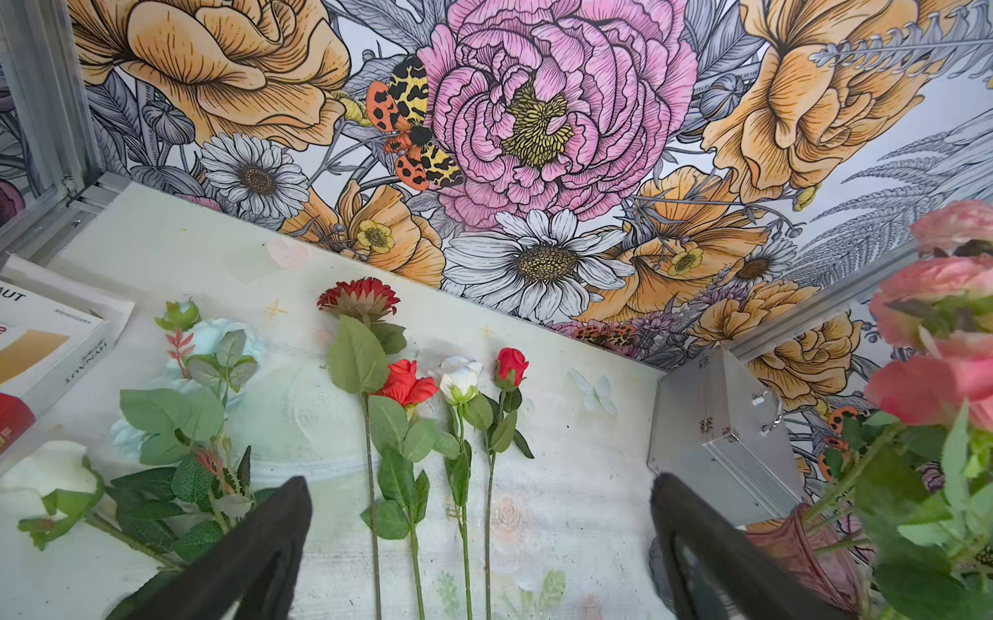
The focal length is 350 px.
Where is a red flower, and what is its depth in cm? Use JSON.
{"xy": [405, 388], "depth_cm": 42.2}
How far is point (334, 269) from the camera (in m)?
0.526
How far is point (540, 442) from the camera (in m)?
0.546
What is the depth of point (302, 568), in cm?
31.9
